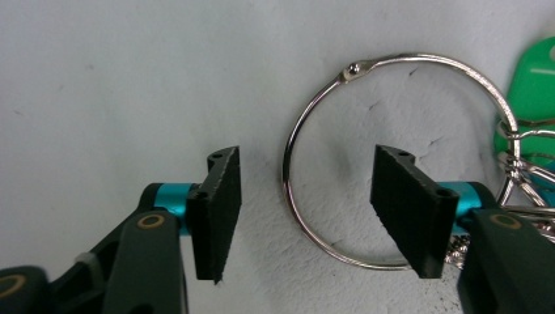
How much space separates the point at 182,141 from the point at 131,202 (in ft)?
0.11

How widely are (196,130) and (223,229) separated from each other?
0.160 feet

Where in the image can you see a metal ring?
[308,123]

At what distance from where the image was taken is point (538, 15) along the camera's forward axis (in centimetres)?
10.2

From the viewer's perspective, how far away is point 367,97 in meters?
0.11

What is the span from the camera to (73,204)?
11.7 centimetres

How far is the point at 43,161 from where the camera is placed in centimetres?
11.4

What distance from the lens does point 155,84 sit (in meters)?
0.11

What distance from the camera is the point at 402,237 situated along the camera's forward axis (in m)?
0.08

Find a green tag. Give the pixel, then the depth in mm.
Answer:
(530,79), 102 mm

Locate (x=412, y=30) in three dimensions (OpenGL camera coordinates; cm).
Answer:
(5.0, 4.6, -10.4)

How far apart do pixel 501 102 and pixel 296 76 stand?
0.08 metres

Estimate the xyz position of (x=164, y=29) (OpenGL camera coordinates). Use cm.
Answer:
(-4.2, 4.7, -10.4)

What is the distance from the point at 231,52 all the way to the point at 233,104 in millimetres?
19

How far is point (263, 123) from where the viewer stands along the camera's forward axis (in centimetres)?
11.0

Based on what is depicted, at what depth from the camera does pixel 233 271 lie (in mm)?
122
